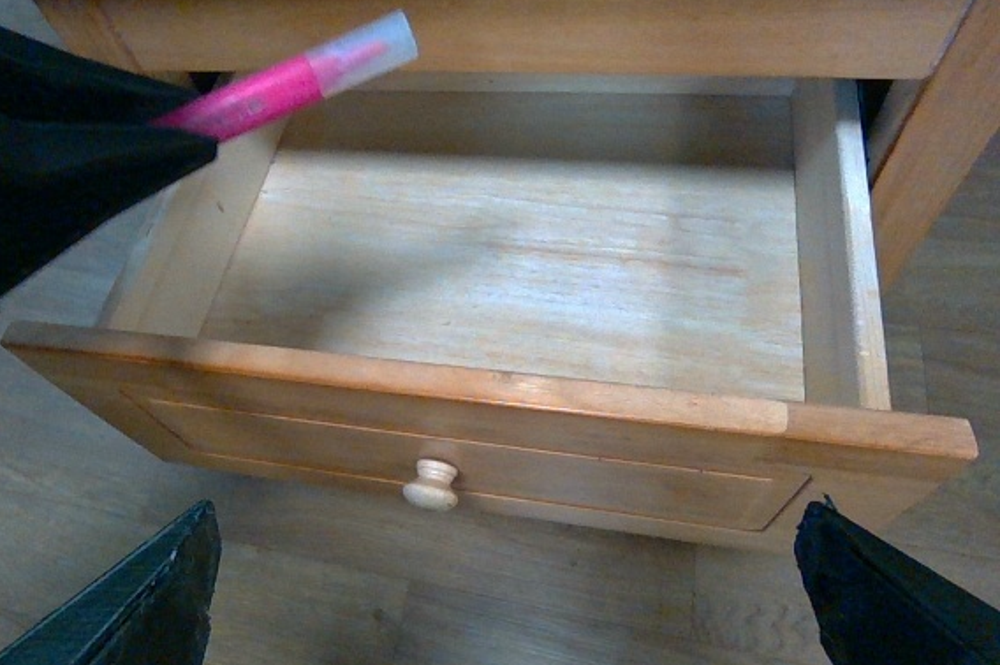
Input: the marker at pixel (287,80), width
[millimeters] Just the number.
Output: 16
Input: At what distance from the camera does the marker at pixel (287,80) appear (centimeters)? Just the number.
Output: 22.8
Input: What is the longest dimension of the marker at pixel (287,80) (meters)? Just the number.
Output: 0.081
